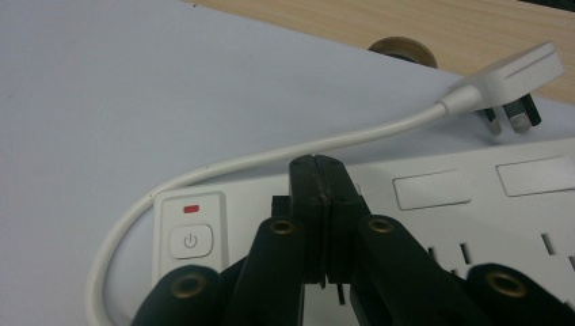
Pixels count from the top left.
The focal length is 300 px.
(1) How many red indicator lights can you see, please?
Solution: Just one.
(2) Given 7 inches, is the spot at pixel (149, 287) nearer the camera than that? Write 1 for yes and 0 for no.
Solution: 1
(3) From the camera, how far is the spot at pixel (50, 174)?
Solution: approximately 7 inches
(4) Using depth, how far is the white power strip located at (434, 218) from the spot at pixel (50, 174)?
Solution: approximately 8 inches
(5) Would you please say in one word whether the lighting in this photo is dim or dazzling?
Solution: Dim
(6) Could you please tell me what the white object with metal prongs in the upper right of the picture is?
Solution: It is an electrical plug.
(7) What is the true 3D distance from the spot at pixel (164, 171) to the spot at pixel (208, 140)?
Solution: approximately 1 inch
